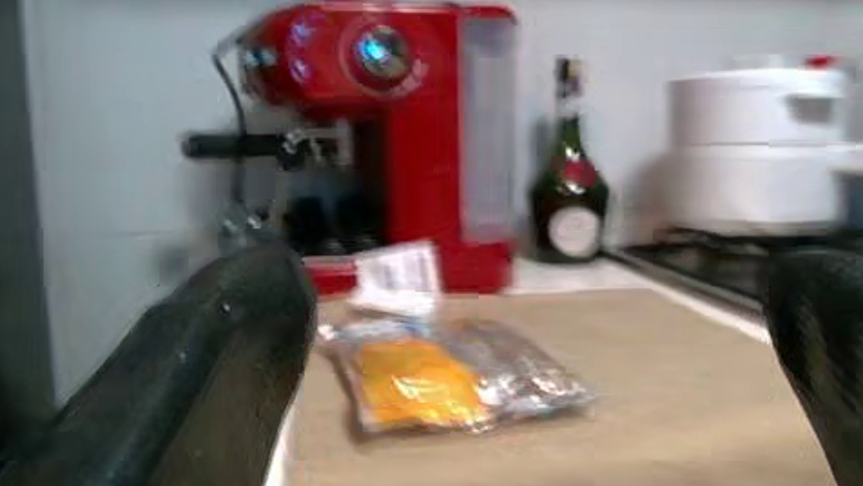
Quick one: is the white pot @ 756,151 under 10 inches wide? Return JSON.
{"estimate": true}

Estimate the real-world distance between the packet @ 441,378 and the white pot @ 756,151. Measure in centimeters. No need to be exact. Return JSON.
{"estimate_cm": 50}

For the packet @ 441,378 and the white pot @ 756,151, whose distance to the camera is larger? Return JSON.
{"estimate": "white pot"}

